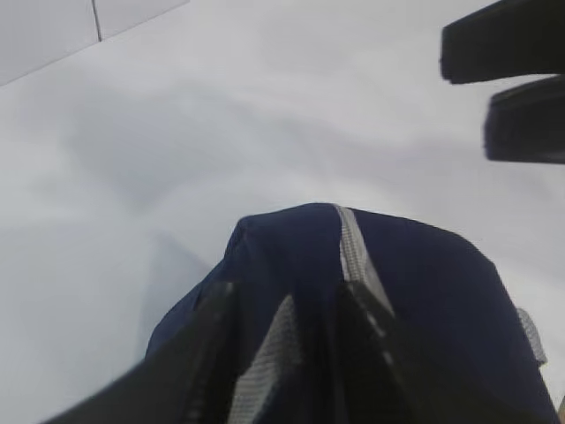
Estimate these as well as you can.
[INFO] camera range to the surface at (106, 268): 13.8 inches
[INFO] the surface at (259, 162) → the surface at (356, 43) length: 9.7 inches
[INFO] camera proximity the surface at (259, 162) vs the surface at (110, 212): the surface at (110, 212)
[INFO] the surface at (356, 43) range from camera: 22.4 inches
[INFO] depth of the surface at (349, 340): 4.2 inches
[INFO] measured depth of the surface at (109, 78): 18.1 inches
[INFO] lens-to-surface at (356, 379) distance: 4.0 inches
